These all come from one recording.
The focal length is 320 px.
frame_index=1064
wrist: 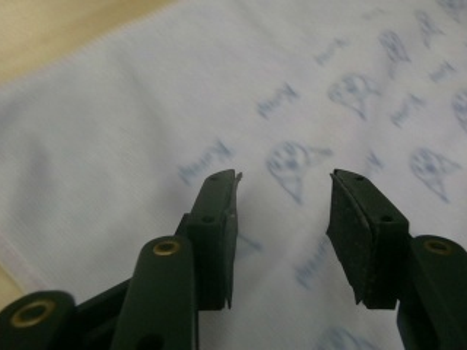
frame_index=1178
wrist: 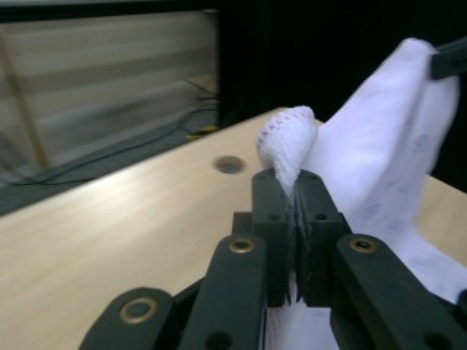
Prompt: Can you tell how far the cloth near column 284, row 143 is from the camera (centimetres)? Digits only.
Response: 11.7

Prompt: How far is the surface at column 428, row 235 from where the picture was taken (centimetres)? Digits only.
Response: 40.6

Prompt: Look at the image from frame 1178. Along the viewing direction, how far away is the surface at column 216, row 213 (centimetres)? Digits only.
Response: 41.6

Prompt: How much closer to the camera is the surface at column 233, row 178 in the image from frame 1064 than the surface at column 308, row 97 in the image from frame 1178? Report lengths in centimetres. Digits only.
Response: 115.1

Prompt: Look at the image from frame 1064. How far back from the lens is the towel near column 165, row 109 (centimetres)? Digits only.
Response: 15.0

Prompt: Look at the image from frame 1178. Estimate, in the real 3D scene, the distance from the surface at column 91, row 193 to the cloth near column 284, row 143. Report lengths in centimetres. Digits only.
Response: 37.8

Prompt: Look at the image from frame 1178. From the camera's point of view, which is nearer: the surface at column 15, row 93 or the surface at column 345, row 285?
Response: surface at column 345, row 285

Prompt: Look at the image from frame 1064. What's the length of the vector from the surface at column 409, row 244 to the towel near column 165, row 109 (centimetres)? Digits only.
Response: 11.8

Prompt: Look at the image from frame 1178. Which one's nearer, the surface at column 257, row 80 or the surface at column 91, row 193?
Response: surface at column 91, row 193

